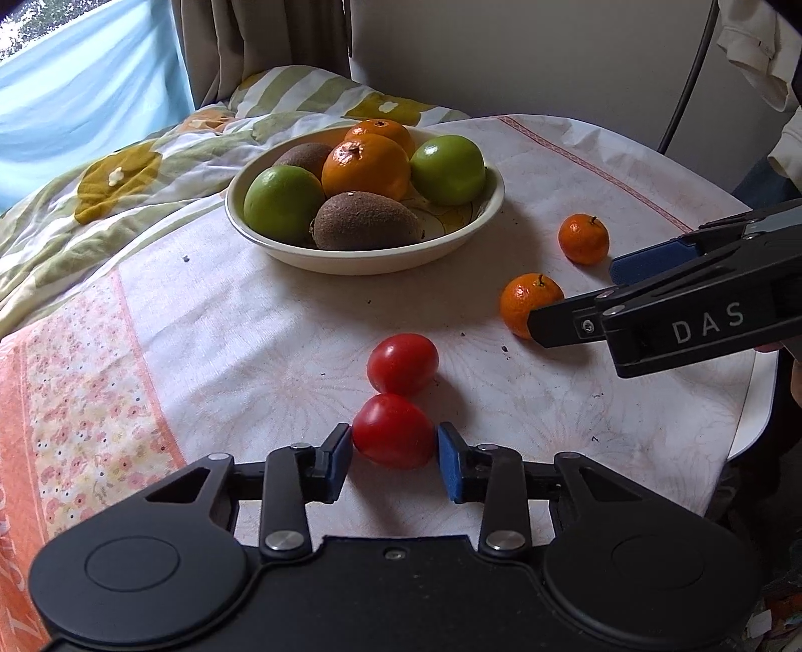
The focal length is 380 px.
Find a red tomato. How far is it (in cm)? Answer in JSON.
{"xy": [391, 431], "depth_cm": 13.7}
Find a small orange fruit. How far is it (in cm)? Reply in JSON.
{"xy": [527, 293], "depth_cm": 18.2}
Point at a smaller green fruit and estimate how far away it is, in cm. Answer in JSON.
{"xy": [285, 197], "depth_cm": 20.3}
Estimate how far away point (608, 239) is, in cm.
22.4
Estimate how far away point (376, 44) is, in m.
0.991
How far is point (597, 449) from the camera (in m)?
0.160
